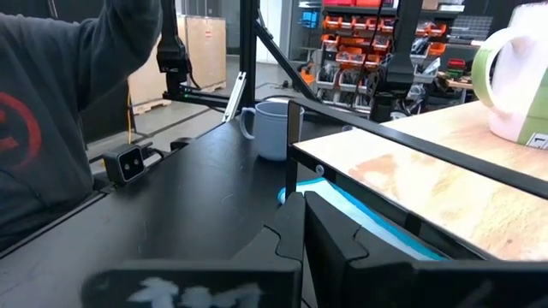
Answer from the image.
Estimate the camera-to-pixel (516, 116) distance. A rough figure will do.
approx. 22 cm
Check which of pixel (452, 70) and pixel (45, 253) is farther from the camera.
pixel (452, 70)
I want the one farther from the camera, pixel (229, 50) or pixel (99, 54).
pixel (229, 50)
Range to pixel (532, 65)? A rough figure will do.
approx. 20 cm
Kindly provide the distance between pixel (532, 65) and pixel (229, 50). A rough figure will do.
approx. 397 cm
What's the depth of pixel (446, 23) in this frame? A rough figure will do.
approx. 186 cm
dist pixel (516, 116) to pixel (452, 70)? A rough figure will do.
approx. 257 cm
